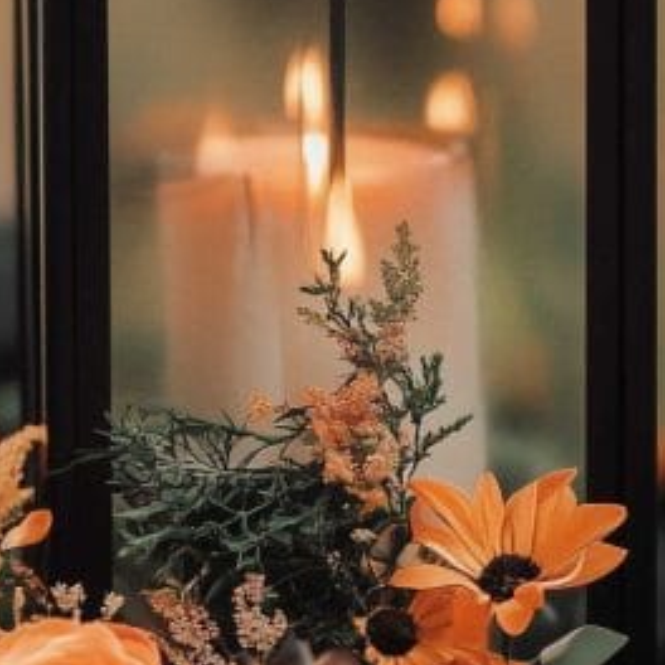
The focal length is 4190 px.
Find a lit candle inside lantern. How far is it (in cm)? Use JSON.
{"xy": [285, 238], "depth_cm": 117.4}
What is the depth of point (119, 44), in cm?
117.1
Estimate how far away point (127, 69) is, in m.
1.172
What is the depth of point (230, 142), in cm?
117.2
